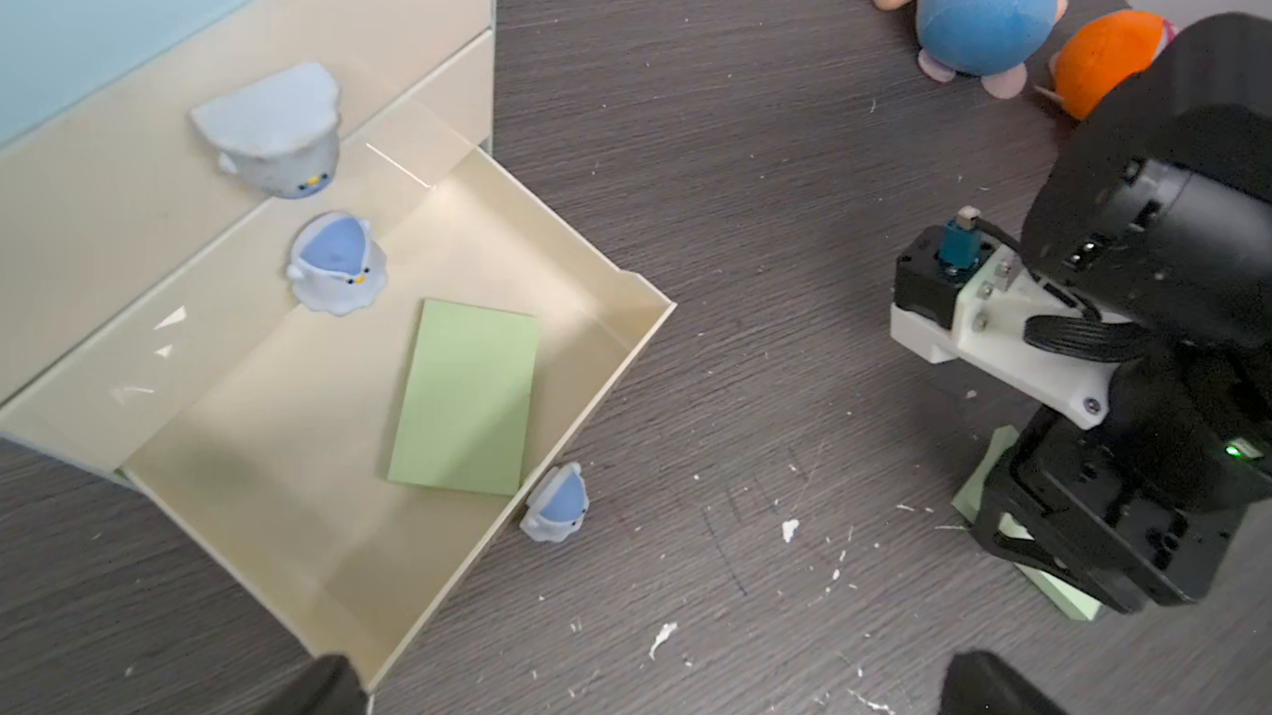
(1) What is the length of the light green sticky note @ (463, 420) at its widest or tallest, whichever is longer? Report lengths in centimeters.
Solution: 7.7 centimeters
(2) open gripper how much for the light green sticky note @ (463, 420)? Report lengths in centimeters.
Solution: 5.3 centimeters
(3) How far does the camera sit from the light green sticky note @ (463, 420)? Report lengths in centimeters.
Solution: 26.8 centimeters
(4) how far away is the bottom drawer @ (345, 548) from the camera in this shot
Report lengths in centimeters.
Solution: 24.3 centimeters
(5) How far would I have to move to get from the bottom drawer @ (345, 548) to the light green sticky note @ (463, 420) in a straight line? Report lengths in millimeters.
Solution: 64 millimeters
